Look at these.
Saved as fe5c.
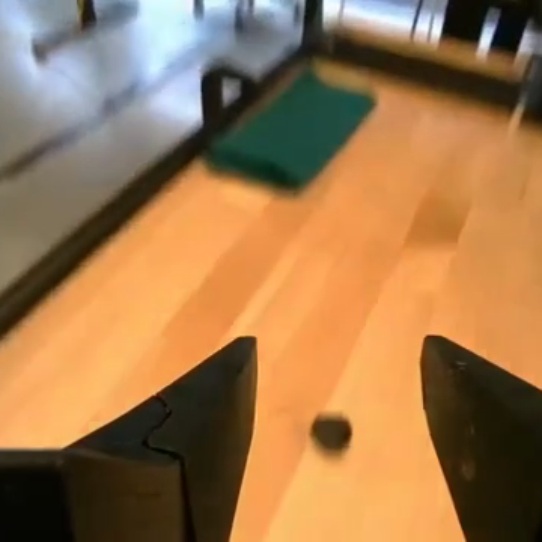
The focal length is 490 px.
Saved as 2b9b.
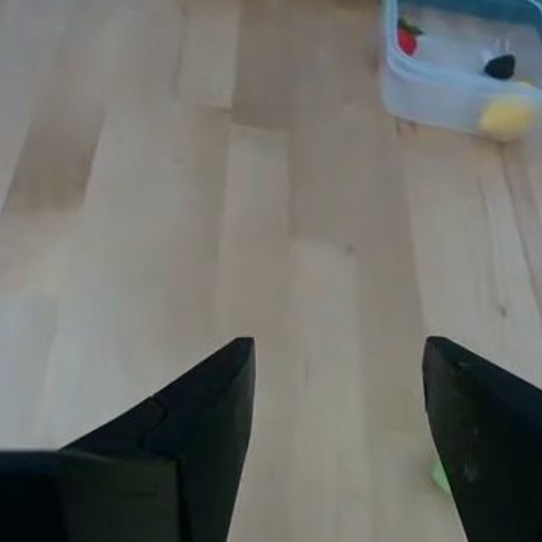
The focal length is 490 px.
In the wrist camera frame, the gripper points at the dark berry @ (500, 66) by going up.
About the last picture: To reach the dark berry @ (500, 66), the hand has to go right.
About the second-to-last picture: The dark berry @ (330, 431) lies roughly 23.8 centimeters from the fingertips.
